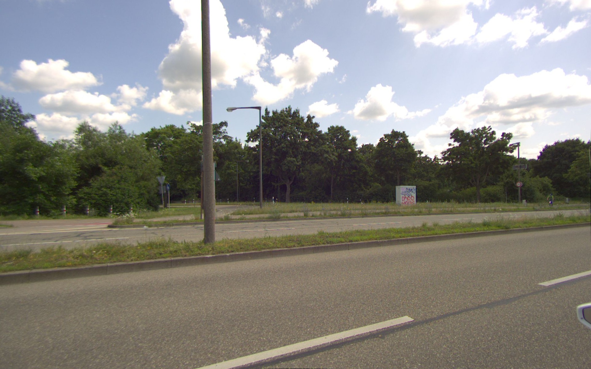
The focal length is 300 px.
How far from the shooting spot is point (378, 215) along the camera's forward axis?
691 inches

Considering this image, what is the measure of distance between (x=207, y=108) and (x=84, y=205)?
20.9 metres

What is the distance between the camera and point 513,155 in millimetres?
44414

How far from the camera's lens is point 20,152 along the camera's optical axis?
783 inches

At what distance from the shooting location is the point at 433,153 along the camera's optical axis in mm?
62012

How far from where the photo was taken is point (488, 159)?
45821 mm

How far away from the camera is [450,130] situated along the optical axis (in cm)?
4708

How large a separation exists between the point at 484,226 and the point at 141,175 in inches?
1314

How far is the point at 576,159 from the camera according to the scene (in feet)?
165

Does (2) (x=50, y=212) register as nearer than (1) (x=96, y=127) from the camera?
Yes

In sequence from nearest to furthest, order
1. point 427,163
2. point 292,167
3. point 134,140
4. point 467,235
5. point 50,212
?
1. point 467,235
2. point 50,212
3. point 134,140
4. point 292,167
5. point 427,163

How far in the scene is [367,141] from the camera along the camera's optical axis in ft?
233

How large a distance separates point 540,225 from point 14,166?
3024cm

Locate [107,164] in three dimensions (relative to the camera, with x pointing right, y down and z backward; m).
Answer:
(-18.04, -1.98, -28.82)

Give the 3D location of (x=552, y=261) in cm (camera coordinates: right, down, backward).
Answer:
(511, 144, -608)

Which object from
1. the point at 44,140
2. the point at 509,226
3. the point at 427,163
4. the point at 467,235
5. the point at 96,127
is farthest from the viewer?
the point at 427,163

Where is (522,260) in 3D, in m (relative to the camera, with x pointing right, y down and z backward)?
(4.58, 1.45, -6.18)

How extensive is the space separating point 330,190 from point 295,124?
53.2 ft

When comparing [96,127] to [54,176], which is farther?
[96,127]

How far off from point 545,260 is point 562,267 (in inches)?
21.3

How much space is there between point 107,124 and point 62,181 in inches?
409

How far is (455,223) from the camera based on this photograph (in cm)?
1005

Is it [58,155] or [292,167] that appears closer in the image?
[58,155]
